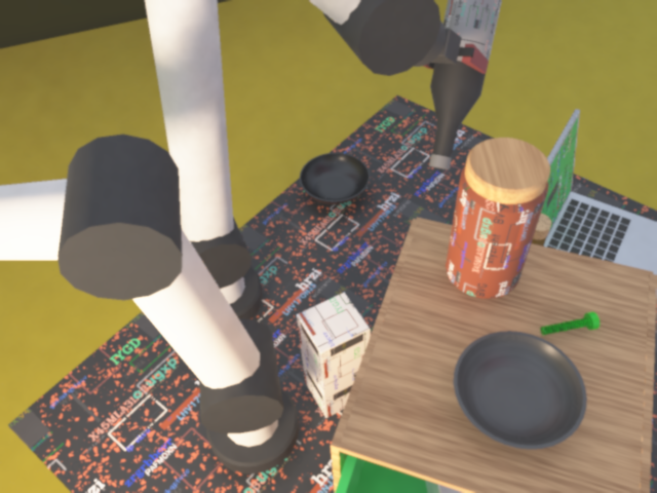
The bolt at <571, 325> further away than the bottle at <460, 77>?
no

Estimate how far the bolt at <571, 325> lies from the bowl at <335, 178> in the physical scene. [mm] Roughly is fine. Write numbers in words.
seven hundred ninety-one millimetres

Depth reading at the bowl at <335, 178> (mm)? Roughly is fine. Write numbers in words.
one thousand two hundred eighty millimetres

what is distance of the jar at <496, 216> to the camera
[mm] Roughly is fine. Write numbers in words.
four hundred eighty-six millimetres

In three-dimensional space, how far apart are the bottle at <460, 77> and the jar at <496, 216> (mm)? Roughly is fine. Write numbers in words.
four hundred seventy-three millimetres

